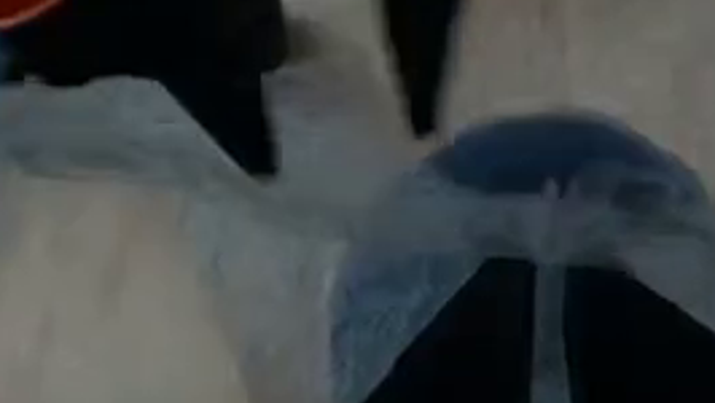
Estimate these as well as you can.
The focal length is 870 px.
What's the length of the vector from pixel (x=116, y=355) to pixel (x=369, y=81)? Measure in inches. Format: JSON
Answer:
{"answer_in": 6.3}
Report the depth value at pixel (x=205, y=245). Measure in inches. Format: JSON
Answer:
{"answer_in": 15.4}
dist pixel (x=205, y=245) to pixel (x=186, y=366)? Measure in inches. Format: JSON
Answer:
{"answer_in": 2.1}
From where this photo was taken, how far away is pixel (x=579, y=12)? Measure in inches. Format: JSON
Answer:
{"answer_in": 12.8}
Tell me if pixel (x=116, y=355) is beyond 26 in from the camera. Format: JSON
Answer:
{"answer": false}
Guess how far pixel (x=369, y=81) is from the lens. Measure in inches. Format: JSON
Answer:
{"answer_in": 14.7}
